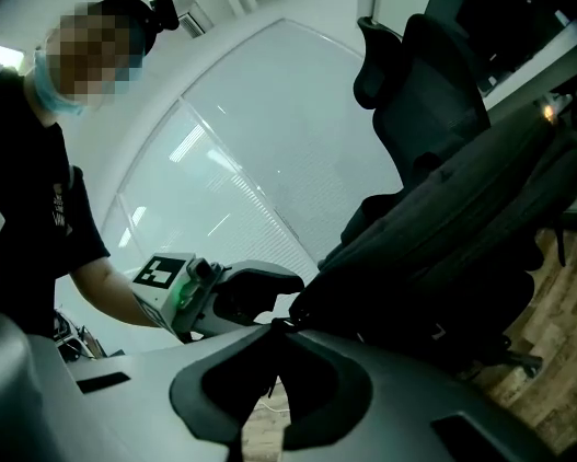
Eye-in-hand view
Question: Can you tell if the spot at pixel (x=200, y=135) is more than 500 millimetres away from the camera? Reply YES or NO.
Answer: YES.

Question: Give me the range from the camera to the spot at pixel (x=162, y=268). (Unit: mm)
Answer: 175 millimetres.

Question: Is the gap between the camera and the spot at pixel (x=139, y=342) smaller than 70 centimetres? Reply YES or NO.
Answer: NO.

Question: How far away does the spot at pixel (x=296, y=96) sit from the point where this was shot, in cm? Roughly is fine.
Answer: 95 centimetres.

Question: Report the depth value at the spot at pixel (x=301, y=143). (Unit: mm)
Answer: 956 millimetres.

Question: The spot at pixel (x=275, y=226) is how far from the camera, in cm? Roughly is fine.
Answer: 99 centimetres.

